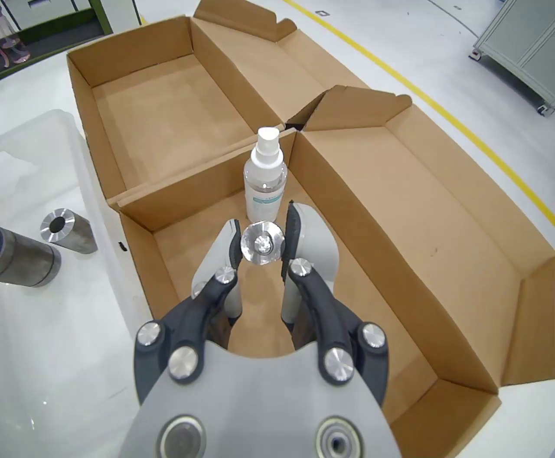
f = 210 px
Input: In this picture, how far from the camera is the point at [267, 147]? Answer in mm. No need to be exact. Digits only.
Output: 151
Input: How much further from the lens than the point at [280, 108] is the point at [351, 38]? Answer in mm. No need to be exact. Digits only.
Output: 1397
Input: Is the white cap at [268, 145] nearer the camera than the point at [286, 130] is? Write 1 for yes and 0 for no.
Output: 1
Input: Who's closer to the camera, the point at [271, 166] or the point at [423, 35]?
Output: point at [271, 166]
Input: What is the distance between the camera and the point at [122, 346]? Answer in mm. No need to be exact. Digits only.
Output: 215
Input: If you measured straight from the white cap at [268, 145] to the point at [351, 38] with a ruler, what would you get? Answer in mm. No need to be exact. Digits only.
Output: 2252
